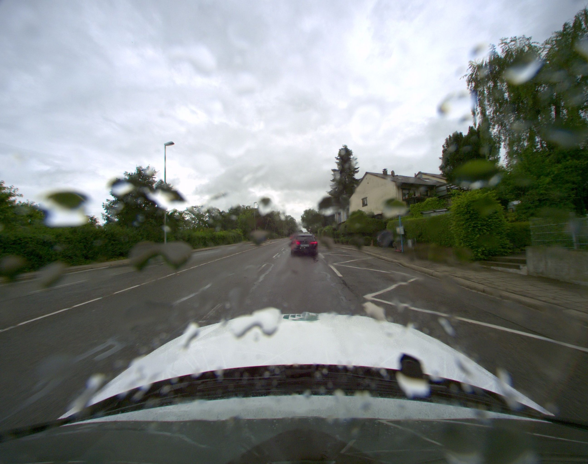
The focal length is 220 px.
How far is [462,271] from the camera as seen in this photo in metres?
7.17

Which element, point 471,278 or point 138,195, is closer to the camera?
point 471,278

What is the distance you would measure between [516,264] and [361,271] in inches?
181

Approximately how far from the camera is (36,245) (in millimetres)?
11917

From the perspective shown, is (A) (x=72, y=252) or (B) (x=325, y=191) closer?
(A) (x=72, y=252)

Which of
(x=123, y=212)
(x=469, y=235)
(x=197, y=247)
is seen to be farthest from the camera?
(x=197, y=247)

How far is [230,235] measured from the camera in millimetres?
42038

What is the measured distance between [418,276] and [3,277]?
17887mm

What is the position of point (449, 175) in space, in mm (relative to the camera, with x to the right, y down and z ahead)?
(15288, -5500, 22138)

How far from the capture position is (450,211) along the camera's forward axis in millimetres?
8802

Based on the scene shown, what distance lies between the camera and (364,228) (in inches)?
945

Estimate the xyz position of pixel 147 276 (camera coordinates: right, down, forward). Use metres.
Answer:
(-5.76, 1.72, 8.43)

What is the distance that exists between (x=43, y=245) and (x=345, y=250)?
63.0 ft

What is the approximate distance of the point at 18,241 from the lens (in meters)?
11.3

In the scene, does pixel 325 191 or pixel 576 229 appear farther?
pixel 325 191

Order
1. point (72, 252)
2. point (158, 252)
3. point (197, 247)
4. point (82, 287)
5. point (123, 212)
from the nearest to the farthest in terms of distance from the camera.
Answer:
point (82, 287)
point (72, 252)
point (123, 212)
point (158, 252)
point (197, 247)

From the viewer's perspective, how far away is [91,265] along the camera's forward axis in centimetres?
1356

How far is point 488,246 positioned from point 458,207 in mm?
1756

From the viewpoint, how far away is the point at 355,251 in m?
17.4

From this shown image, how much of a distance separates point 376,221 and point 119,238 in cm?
2354

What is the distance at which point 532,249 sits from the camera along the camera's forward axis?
20.3 feet

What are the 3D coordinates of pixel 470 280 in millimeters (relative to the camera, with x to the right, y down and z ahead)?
(4785, 1354, 6097)

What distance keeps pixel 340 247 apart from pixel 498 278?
1570 cm
